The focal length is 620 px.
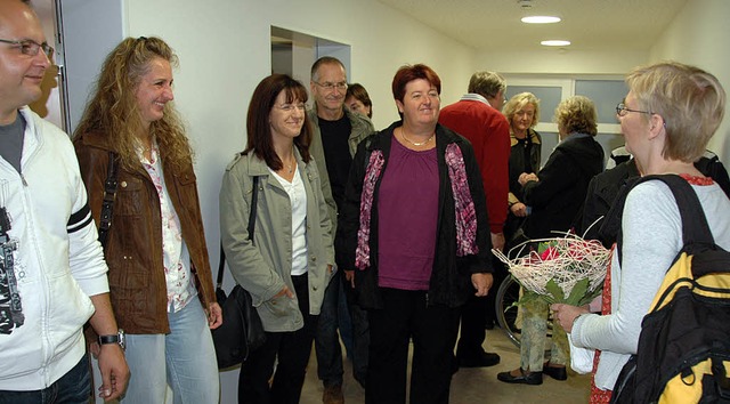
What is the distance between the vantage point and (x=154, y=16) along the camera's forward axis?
2170 mm

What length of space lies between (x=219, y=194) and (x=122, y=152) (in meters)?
0.76

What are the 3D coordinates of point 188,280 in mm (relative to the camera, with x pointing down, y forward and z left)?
(251, 1984, 567)

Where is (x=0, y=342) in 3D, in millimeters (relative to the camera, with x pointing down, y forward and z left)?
(299, 1309, 774)

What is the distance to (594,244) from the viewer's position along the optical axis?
188 centimetres

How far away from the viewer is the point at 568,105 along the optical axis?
3.57 metres

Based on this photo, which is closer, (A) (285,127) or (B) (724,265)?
(B) (724,265)

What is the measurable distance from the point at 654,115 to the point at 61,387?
1518 millimetres

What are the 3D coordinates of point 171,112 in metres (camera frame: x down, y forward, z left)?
(-0.30, 2.04, 0.64)

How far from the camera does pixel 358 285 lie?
2545mm

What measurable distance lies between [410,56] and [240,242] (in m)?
3.32

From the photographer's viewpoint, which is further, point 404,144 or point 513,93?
point 513,93

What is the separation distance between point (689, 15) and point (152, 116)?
11.5 ft

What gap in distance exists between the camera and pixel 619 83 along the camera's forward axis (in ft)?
26.9

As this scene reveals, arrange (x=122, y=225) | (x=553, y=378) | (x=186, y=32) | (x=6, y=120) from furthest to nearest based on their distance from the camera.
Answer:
1. (x=553, y=378)
2. (x=186, y=32)
3. (x=122, y=225)
4. (x=6, y=120)

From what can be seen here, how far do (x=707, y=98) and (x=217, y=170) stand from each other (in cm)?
186

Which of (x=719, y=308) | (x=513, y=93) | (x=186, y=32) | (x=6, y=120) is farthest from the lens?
(x=513, y=93)

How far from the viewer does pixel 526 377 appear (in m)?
3.50

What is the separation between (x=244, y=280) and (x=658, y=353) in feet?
4.88

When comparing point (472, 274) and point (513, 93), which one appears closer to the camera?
point (472, 274)

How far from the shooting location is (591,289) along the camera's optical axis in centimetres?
183

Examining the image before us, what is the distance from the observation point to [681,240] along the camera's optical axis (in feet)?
4.16

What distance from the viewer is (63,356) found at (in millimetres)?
1456
